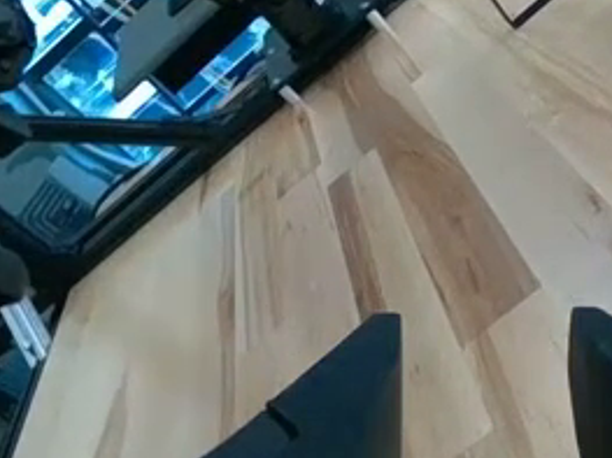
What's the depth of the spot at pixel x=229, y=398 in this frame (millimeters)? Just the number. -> 437
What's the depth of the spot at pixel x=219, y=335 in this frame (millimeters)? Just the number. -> 497
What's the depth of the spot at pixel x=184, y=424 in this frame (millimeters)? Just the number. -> 452
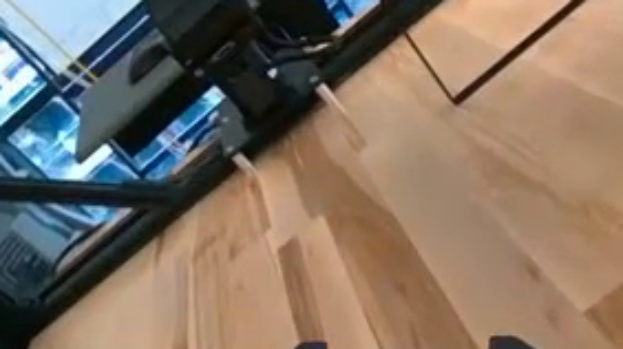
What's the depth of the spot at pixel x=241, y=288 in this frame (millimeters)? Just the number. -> 525
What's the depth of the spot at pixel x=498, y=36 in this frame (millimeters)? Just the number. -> 565
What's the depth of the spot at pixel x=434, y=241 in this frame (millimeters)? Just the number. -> 406
